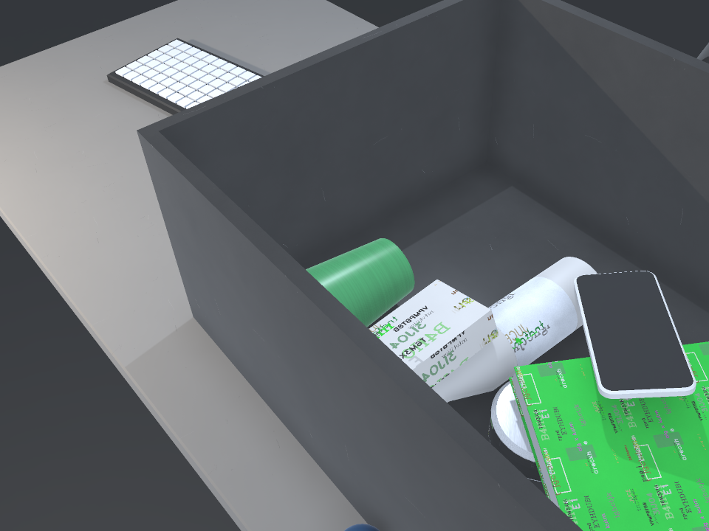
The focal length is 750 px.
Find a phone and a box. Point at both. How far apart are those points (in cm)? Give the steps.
Phone: at (632, 336), depth ≈ 59.0 cm
Box: at (436, 331), depth ≈ 59.9 cm
Offset across the image ≈ 15.3 cm
Depth offset = 59.9 − 59.0 = 0.9 cm
Total distance = √(offset across the image² + depth offset²) = √(15.3² + 0.9²) = 15.3 cm
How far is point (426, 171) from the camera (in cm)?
82.5
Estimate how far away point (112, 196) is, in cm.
88.1
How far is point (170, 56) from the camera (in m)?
1.08
